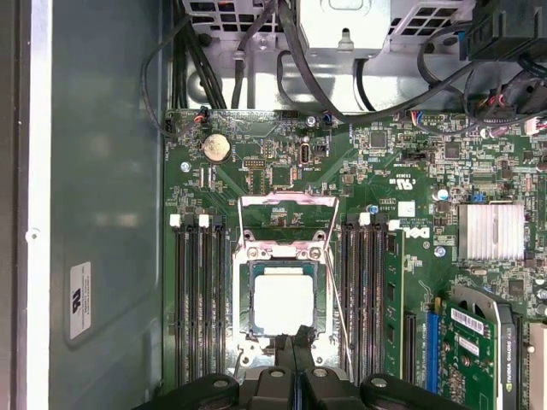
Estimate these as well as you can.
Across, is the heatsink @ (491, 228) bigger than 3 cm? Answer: yes
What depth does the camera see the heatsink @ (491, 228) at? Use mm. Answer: 256
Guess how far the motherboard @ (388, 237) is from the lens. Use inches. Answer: 9.8
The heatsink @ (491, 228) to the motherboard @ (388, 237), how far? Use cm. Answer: 8.2
